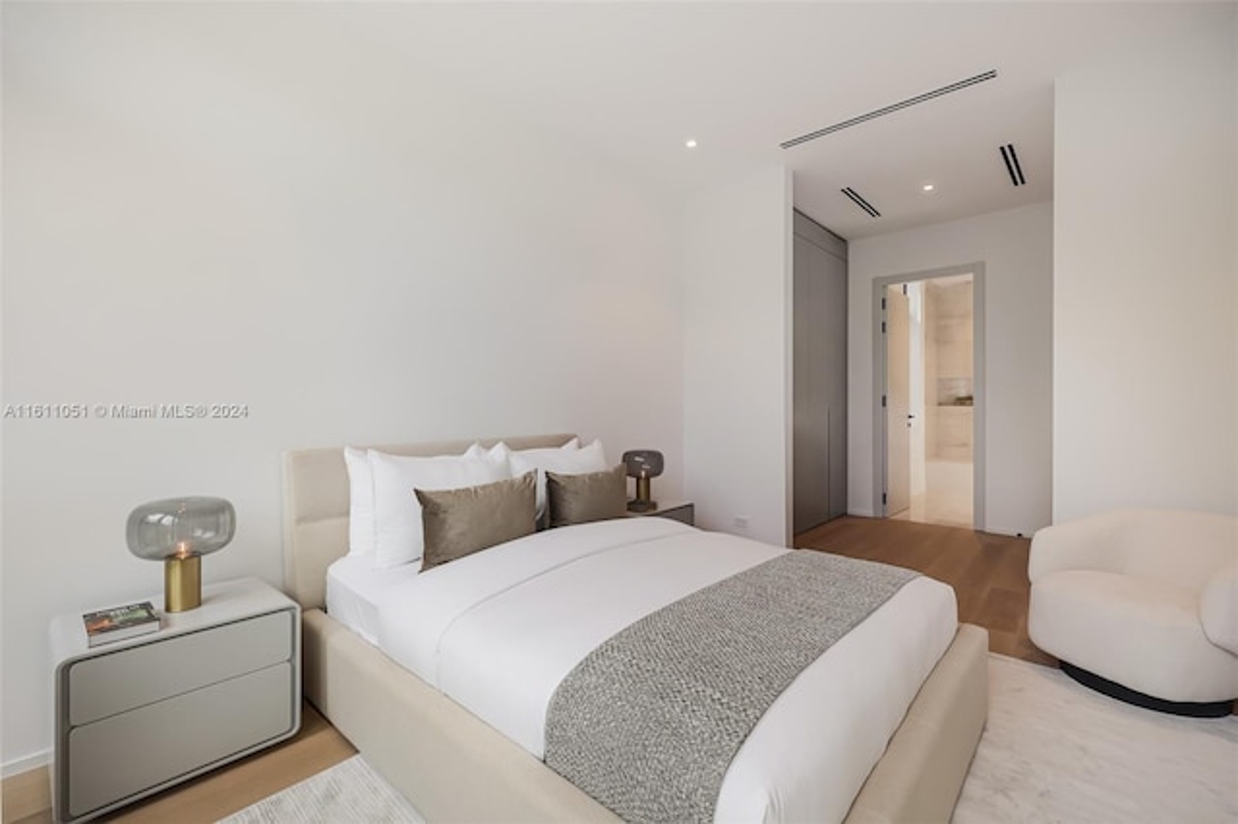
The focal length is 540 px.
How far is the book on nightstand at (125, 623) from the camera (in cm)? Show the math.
Edges: (85, 631), (159, 613)
True size ~ 23.3 cm
Size in pixels = sqrt((159 - 85)**2 + (631 - 613)**2) = 76 px
Distance = focal length * true size / size in pixels = 540 * 23.3 / 76 = 165.6 cm
